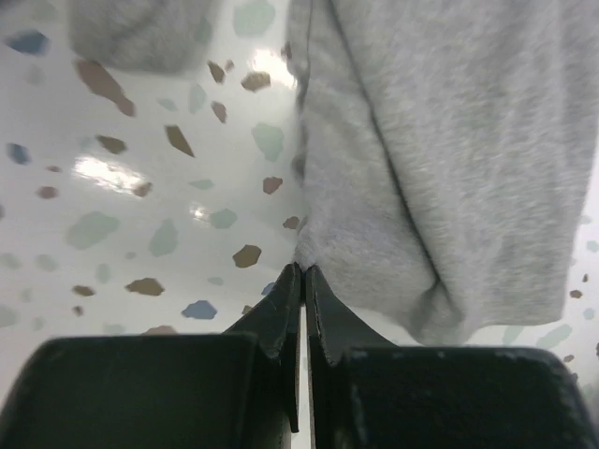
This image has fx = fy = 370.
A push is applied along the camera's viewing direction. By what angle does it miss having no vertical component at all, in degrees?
around 72 deg
